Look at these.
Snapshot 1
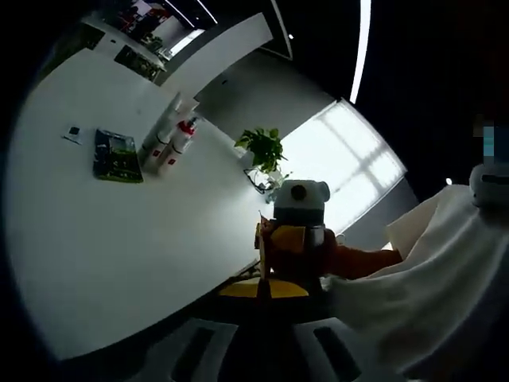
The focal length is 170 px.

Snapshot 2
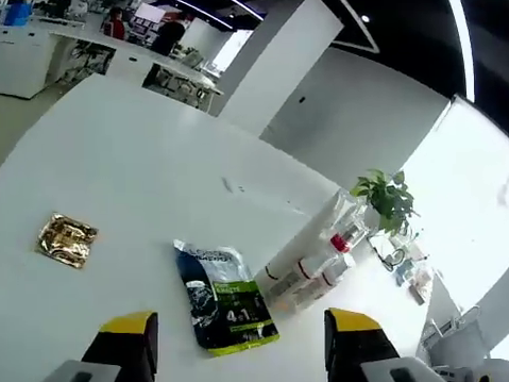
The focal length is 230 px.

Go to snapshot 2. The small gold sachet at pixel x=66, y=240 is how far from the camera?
about 180 mm
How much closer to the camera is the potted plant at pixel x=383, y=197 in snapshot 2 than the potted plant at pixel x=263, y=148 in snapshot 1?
174 mm
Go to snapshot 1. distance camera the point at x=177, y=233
about 295 mm
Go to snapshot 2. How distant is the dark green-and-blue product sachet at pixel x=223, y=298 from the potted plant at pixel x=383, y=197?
about 1013 mm
